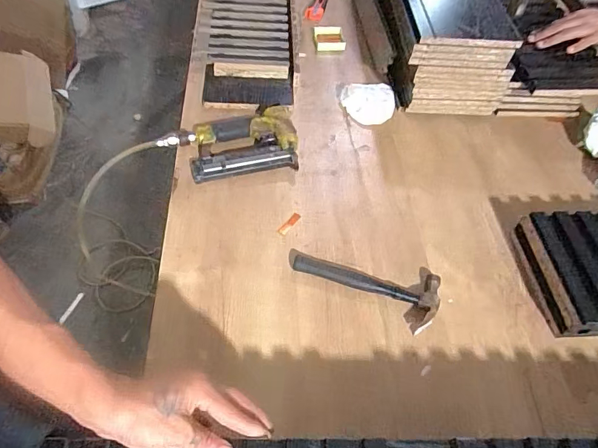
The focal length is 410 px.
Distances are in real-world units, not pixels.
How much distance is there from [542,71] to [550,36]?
9.1 centimetres

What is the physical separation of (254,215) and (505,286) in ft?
1.31

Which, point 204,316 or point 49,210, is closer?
point 204,316

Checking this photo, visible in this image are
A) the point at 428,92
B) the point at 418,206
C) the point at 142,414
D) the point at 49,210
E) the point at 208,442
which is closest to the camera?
the point at 142,414

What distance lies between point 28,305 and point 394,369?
1.383 ft

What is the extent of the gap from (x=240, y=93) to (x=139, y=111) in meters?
1.43

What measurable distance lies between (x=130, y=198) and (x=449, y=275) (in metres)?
1.42

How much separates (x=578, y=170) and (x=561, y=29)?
0.954 ft

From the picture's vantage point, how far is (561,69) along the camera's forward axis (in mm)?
816

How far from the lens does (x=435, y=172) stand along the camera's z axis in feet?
2.46

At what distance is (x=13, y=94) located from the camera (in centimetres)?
160.1

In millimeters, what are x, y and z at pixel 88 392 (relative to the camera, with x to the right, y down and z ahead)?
(-168, 134, 321)

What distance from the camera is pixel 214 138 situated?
710mm

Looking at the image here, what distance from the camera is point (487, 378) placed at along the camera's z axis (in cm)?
53.8

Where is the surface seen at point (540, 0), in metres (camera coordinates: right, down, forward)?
(0.568, -0.524, 0.971)

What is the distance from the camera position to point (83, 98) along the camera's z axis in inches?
80.64

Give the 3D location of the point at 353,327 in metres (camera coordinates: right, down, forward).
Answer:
(0.075, 0.142, 0.560)

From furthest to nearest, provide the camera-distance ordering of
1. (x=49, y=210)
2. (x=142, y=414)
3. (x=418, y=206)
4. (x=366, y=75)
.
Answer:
(x=49, y=210), (x=366, y=75), (x=418, y=206), (x=142, y=414)

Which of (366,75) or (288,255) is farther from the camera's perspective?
(366,75)

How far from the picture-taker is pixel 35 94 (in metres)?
1.62

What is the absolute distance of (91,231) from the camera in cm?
159.8

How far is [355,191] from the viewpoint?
0.72 meters

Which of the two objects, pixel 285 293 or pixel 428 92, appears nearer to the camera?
pixel 285 293
